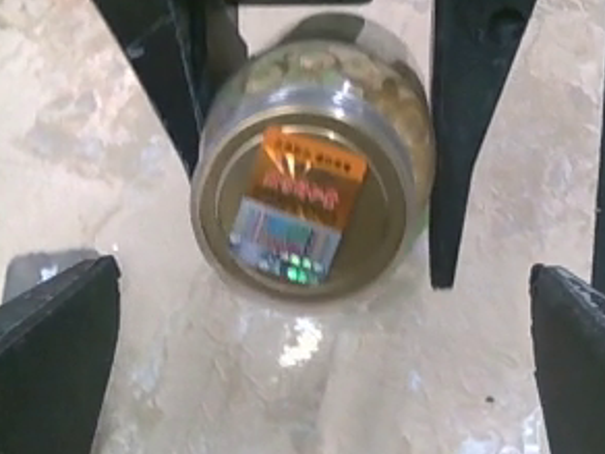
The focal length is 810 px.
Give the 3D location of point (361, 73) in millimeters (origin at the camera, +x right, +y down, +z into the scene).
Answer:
(12, -31, 160)

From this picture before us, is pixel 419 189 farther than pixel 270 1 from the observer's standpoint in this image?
No

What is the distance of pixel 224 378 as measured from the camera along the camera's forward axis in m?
0.35

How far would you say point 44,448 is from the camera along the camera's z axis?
0.12 m

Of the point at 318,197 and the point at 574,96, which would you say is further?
the point at 574,96

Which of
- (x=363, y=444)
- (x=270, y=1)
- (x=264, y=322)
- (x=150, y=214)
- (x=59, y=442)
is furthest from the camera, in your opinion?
(x=150, y=214)

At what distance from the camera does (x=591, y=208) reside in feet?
1.28

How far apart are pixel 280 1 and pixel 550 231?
0.22 metres

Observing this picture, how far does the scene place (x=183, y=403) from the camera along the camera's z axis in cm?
34.6

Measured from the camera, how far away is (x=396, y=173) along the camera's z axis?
0.14 metres

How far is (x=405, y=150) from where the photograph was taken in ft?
0.47

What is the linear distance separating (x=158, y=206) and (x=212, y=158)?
26.6 centimetres

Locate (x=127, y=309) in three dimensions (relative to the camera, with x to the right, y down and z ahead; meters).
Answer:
(-0.077, 0.036, 0.371)

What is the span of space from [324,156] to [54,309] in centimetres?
4.9

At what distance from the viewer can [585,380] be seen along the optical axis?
11.1cm

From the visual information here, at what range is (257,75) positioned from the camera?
158 millimetres

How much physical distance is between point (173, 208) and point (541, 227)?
0.590 ft

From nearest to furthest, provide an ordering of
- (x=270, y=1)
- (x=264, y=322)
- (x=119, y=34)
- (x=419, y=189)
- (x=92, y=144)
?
(x=419, y=189) → (x=119, y=34) → (x=270, y=1) → (x=264, y=322) → (x=92, y=144)

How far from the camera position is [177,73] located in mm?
178

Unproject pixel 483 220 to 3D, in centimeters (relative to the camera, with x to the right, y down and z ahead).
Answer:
(8.8, -0.3, 39.0)

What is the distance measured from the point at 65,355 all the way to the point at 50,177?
1.015ft

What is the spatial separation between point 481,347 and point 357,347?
0.05 metres

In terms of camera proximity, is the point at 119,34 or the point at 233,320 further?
the point at 233,320
